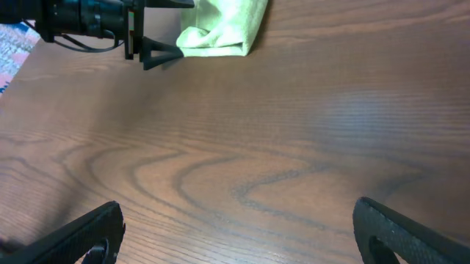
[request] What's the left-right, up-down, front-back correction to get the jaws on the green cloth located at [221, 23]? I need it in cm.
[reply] Left: 2.0 centimeters / up: 7.1 centimeters / forward: 33.7 centimeters.
